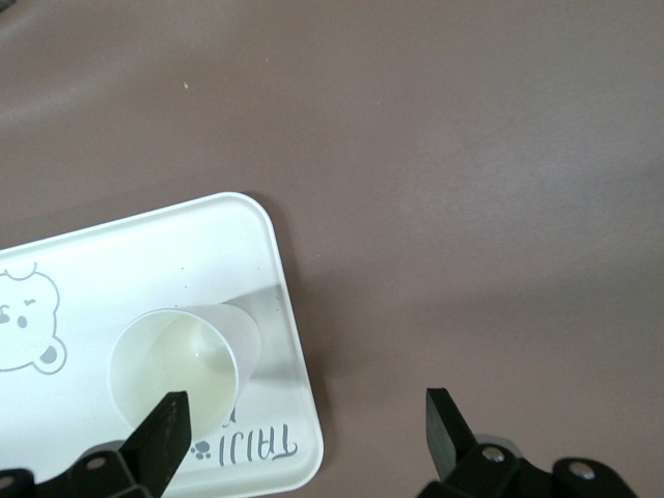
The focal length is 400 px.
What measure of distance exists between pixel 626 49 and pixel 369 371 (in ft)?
0.936

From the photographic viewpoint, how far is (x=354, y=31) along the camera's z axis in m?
0.289

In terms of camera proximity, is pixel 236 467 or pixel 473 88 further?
pixel 236 467

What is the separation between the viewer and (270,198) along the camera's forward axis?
0.299 m

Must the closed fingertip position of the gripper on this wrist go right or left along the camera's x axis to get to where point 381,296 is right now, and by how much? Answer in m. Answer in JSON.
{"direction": "right", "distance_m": 0.045}

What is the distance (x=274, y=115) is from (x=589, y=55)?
224 millimetres

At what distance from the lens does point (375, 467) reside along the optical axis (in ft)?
0.970

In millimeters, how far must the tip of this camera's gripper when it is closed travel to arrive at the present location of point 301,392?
141

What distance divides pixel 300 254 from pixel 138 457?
195 mm

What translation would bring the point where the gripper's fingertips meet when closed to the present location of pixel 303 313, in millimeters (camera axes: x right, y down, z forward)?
(-12, -13, 135)

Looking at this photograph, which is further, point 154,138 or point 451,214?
point 154,138

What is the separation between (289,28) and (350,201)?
0.136 metres

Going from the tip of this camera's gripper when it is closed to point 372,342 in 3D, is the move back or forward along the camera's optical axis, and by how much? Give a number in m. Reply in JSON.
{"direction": "forward", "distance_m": 0.130}

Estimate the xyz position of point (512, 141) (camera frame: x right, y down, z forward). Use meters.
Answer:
(0.125, -0.076, 0.280)

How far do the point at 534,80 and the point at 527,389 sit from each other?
0.713ft

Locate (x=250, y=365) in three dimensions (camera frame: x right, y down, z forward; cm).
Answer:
(-5.6, 7.7, 26.7)

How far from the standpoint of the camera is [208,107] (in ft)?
0.990

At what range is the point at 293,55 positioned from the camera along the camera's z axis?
294 millimetres

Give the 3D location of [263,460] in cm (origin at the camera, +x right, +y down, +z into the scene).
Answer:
(-5.4, 15.8, 30.1)

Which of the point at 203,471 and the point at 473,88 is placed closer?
the point at 473,88

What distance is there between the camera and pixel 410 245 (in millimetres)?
289

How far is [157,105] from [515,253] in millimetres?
288

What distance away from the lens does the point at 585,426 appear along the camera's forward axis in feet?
0.916

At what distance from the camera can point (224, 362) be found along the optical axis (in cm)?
30.2

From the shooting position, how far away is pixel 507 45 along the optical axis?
27.9 cm
